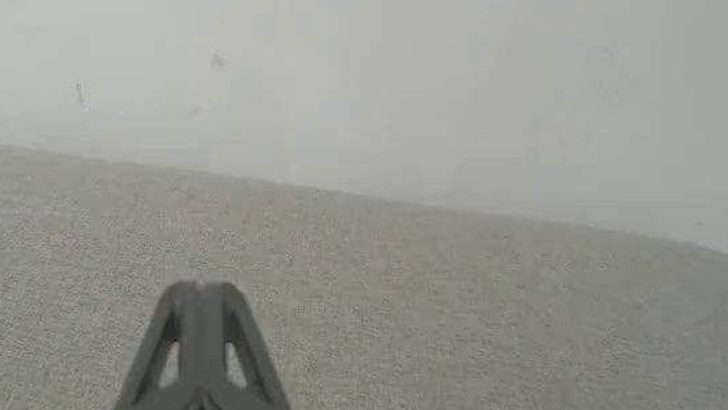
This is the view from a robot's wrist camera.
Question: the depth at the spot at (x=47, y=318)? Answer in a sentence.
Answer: Seen from the camera, the spot at (x=47, y=318) lies at a depth of 287 millimeters.

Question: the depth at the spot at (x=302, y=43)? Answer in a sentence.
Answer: Seen from the camera, the spot at (x=302, y=43) lies at a depth of 532 millimeters.

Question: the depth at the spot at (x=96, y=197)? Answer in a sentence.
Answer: Seen from the camera, the spot at (x=96, y=197) lies at a depth of 393 millimeters.

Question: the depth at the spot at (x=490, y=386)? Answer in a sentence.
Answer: Seen from the camera, the spot at (x=490, y=386) lies at a depth of 328 millimeters.

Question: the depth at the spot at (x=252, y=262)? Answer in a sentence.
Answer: Seen from the camera, the spot at (x=252, y=262) lies at a depth of 366 millimeters.

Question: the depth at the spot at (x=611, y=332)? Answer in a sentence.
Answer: Seen from the camera, the spot at (x=611, y=332) lies at a depth of 394 millimeters.

